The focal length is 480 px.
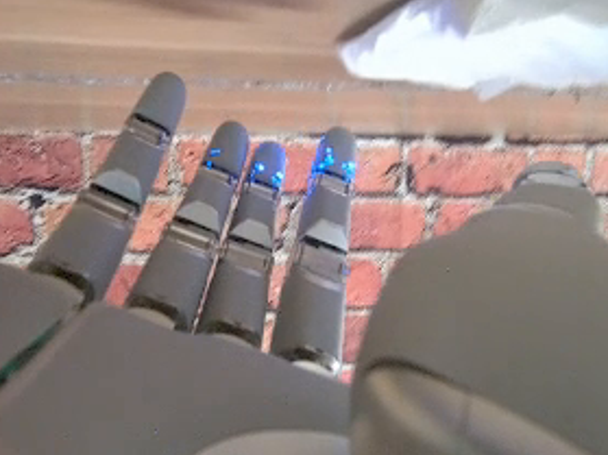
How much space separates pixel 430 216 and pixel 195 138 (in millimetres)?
321

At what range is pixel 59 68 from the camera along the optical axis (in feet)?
0.889

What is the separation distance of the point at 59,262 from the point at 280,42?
0.174m

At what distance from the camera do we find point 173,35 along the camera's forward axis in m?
0.221

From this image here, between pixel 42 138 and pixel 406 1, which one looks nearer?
pixel 406 1

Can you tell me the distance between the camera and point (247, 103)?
0.390m

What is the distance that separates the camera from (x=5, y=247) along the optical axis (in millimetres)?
519

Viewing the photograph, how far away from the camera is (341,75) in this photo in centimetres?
31.2

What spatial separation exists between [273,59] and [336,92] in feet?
0.330

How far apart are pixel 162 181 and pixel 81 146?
97 mm

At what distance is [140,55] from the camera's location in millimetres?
251

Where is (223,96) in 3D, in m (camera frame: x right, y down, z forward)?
(-0.062, -0.091, 0.360)

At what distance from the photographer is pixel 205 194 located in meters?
0.130

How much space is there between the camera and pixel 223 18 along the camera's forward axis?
201 millimetres

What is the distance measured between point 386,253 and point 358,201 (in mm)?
75

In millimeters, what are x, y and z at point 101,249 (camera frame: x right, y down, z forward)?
(-43, 4, 100)

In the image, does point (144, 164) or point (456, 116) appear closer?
point (144, 164)

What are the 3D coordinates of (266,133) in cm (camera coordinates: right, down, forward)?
(-4.8, -10.7, 59.2)

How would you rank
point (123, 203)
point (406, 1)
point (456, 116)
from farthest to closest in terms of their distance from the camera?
point (456, 116) > point (406, 1) > point (123, 203)

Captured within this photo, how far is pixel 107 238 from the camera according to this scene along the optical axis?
0.103m

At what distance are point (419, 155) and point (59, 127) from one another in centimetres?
43.6

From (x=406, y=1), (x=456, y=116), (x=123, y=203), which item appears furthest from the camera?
(x=456, y=116)
